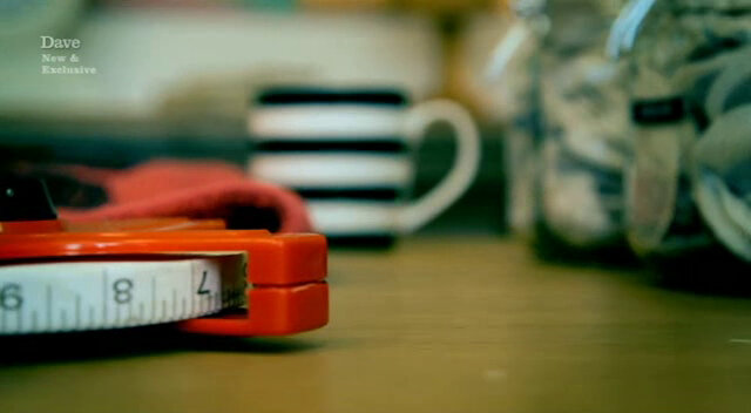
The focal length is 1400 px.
Q1. Does the mug handle stretch wider than 9 centimeters?
[a] No
[b] Yes
A1. [a]

Q2. Which one is farther, camera-wise: the mug handle or the white ceramic mug at column 357, row 155?
[a] the white ceramic mug
[b] the mug handle
A2. [b]

Q3. how far the mug handle at column 457, row 170 from the white ceramic mug at column 357, row 155
[a] 35.1 centimeters
[b] 22.0 centimeters
[c] 13.7 centimeters
A3. [c]

Q4. Longest side of the mug handle — how long?
[a] 11.4 centimeters
[b] 7.9 centimeters
A4. [b]

